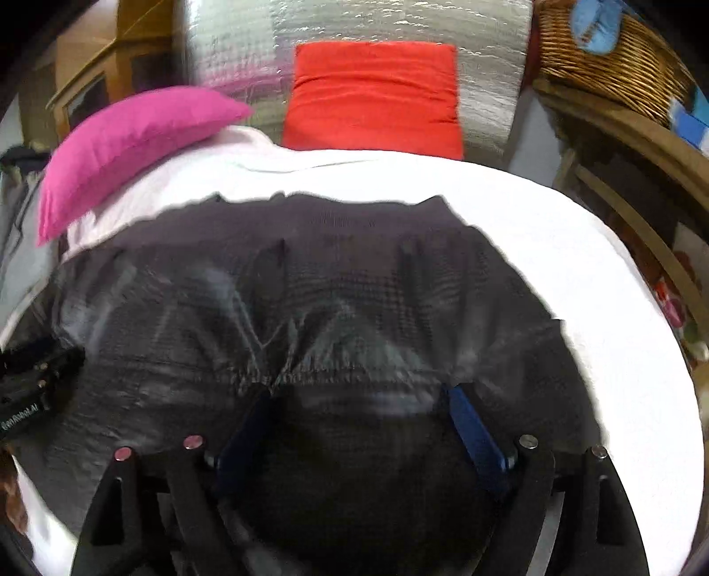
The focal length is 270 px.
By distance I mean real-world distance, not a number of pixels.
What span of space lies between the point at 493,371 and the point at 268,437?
0.103 meters

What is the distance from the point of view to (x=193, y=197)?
30.1 cm

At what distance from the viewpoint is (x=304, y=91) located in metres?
0.436

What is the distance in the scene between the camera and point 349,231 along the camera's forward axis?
7.47 inches

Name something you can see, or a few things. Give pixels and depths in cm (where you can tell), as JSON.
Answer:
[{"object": "pink pillow", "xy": [133, 142]}, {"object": "white sheet", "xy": [598, 288]}, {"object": "red cushion", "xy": [377, 93], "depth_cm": 41.8}, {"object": "large dark grey garment", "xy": [355, 288], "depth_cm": 14.0}, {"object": "wicker basket", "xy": [612, 58]}]

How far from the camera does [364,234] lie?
0.183 meters

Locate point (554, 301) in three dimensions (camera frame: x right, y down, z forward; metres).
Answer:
(0.167, -0.007, 0.192)

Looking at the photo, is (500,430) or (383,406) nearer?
(500,430)

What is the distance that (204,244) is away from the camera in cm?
17.5

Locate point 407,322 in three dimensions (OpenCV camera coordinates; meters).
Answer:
(0.022, 0.006, 0.129)

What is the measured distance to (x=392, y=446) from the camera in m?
0.095

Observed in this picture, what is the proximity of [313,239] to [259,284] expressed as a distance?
0.170 ft

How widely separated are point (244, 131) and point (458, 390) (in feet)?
1.676

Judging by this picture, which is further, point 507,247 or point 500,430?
point 507,247

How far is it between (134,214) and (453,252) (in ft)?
1.415

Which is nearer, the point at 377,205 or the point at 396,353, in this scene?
the point at 396,353

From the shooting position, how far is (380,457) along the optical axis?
0.300 ft

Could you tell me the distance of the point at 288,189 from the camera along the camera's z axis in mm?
314
